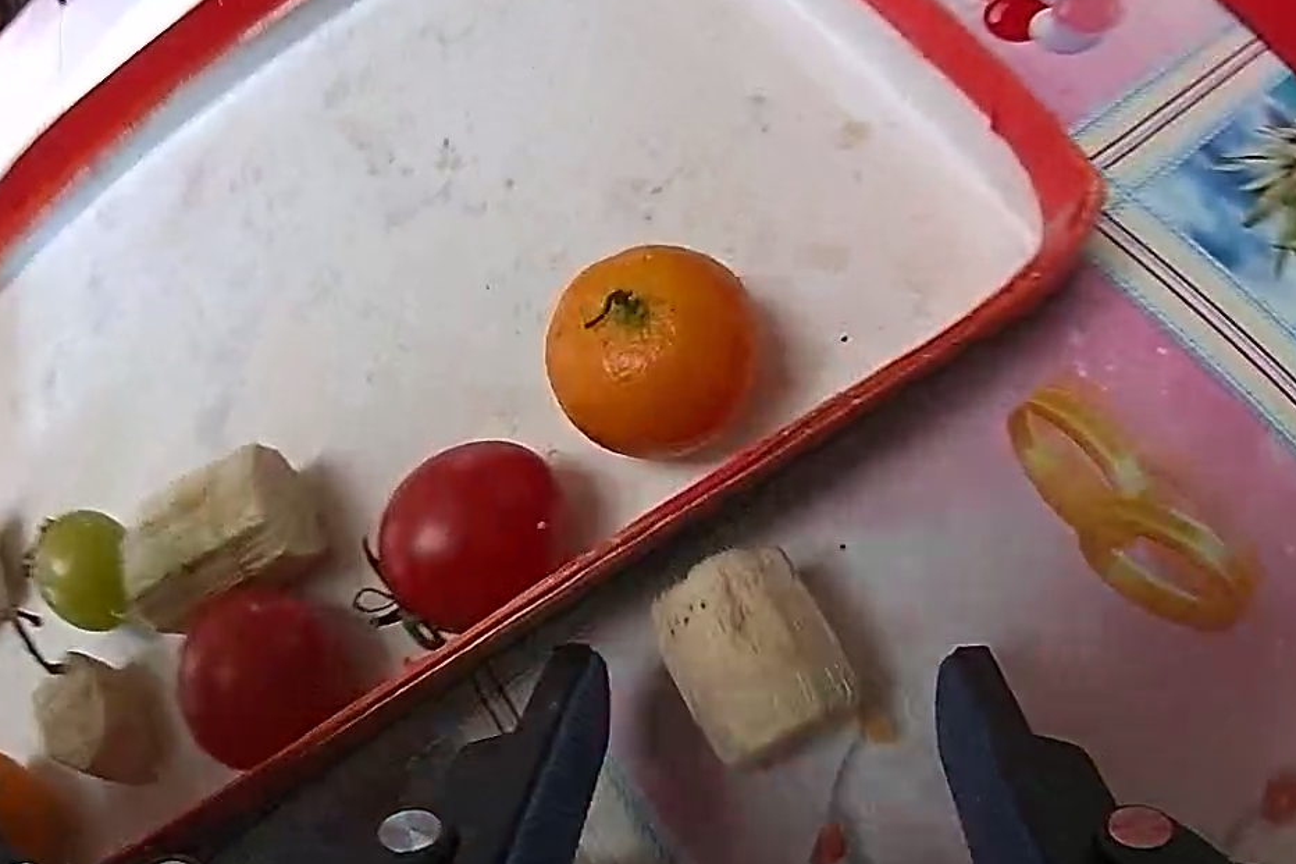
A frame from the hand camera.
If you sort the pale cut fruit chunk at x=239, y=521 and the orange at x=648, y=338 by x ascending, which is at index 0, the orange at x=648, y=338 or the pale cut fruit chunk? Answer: The pale cut fruit chunk
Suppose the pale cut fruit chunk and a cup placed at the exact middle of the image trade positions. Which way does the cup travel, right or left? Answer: Left
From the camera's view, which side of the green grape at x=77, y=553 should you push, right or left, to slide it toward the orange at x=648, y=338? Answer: Left
